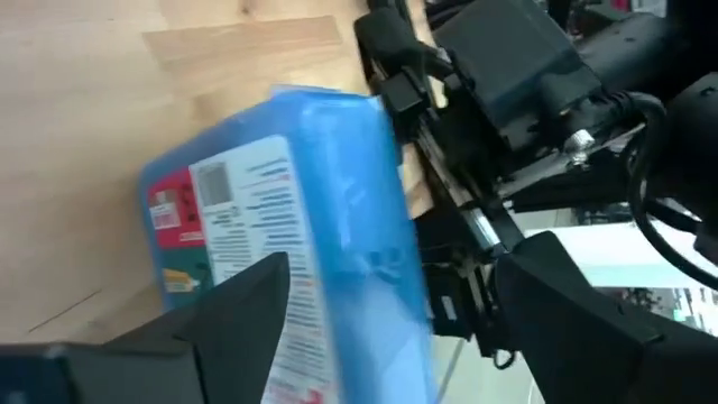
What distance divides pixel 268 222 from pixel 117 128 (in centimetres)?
16.7

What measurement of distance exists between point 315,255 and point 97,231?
0.569 feet

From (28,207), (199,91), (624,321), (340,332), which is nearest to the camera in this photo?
(624,321)

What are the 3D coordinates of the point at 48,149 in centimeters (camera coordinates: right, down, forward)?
(-17.8, -3.2, 20.4)

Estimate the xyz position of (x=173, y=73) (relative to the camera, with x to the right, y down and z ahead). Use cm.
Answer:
(-14.1, -9.9, 26.9)

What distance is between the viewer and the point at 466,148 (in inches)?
6.52

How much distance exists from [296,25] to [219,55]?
11.8cm

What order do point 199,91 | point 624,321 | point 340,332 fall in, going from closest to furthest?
point 624,321
point 340,332
point 199,91

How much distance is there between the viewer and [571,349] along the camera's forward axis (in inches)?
2.92

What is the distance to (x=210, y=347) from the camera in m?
0.06

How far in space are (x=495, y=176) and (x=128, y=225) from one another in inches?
8.97

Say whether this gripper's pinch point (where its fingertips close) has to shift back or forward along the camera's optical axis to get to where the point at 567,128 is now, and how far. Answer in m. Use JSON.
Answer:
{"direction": "forward", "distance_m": 0.043}

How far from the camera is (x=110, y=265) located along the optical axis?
226 mm

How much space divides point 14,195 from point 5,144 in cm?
2.7

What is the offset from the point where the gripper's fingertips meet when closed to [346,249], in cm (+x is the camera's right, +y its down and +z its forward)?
(-1.6, -0.4, 1.9)

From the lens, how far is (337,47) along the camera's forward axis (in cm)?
44.6

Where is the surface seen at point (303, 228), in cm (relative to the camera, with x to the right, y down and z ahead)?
(-2.1, 0.8, 12.9)

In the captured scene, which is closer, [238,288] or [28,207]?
[238,288]

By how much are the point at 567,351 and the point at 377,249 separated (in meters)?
0.07

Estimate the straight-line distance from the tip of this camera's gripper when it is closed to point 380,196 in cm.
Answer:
3.9

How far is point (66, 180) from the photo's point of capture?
0.688ft

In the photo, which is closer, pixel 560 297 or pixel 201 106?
pixel 560 297

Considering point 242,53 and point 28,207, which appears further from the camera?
point 242,53

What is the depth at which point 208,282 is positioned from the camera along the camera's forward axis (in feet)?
0.58

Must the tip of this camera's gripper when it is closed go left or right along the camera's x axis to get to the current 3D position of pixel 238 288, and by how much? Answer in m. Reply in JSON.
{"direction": "left", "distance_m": 0.037}

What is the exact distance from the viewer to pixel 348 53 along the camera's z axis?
1.532ft

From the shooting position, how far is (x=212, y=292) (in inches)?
3.09
